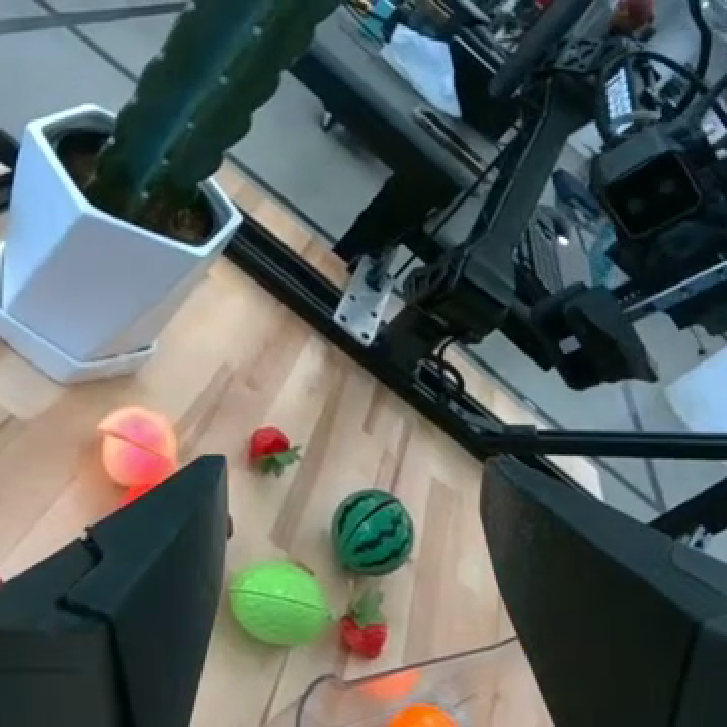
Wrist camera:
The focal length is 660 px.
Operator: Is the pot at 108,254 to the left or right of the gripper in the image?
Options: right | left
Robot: left
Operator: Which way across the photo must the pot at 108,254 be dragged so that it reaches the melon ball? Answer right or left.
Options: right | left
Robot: right
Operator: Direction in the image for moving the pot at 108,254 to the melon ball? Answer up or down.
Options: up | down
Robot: down
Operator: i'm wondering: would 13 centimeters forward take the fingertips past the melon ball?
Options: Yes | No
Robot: No
